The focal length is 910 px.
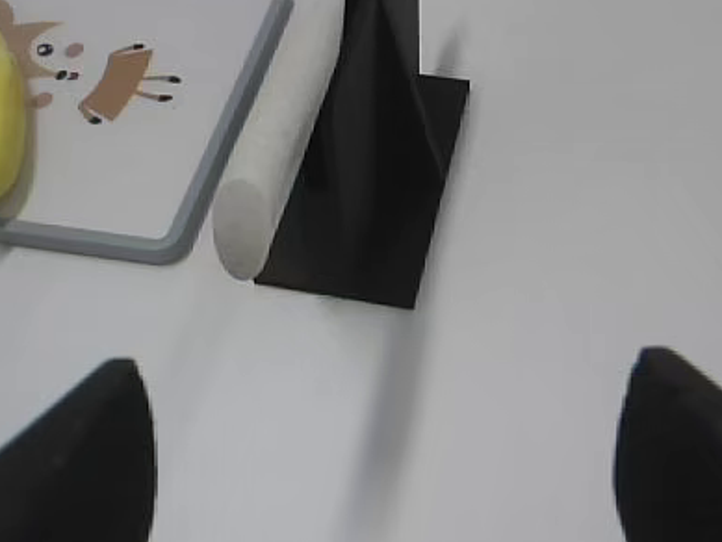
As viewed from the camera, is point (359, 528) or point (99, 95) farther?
point (99, 95)

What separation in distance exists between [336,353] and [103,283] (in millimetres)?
119

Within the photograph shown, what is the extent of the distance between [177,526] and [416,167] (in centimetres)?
20.2

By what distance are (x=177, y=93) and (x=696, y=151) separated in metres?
0.280

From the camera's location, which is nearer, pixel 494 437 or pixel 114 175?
pixel 494 437

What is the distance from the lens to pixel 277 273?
16.89 inches

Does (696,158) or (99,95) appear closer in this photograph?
(696,158)

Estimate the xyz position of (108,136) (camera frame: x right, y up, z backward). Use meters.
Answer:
(-0.133, 0.071, -0.486)

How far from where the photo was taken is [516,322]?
0.410 metres

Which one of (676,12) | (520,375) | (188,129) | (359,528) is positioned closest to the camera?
(359,528)

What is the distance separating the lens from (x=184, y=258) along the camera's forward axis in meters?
0.442

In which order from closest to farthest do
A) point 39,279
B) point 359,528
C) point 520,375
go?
point 359,528
point 520,375
point 39,279

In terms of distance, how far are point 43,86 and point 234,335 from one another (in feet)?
0.661

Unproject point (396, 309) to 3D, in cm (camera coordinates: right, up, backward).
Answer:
(1.6, -1.7, -41.8)

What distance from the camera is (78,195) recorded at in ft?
1.516

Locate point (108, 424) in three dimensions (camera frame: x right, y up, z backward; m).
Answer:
(-0.028, -0.017, -0.104)

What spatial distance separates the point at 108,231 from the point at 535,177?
0.702ft

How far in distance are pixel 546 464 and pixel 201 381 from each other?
0.151 metres

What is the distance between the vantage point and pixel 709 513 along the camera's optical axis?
0.305 ft

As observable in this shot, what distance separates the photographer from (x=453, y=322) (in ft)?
1.352

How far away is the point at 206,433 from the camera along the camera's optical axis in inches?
15.23

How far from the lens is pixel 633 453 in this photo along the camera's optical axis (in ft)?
0.376

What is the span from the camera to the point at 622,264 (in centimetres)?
42.5
